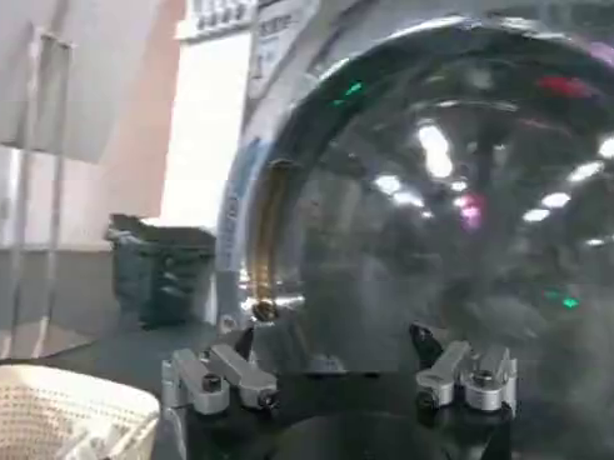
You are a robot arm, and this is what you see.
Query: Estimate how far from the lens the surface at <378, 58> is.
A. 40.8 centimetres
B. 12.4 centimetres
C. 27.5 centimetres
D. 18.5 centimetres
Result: A. 40.8 centimetres
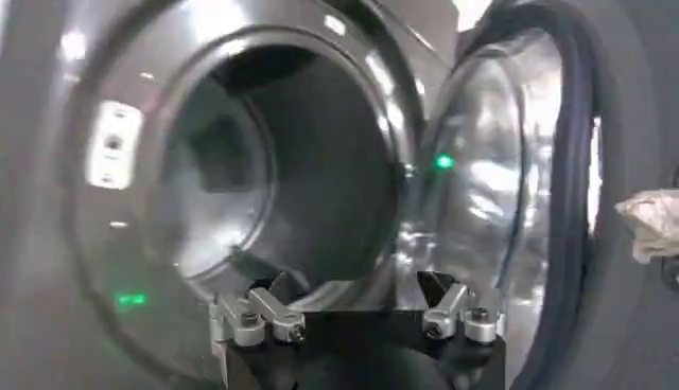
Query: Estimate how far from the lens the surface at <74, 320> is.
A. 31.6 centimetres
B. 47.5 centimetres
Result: A. 31.6 centimetres
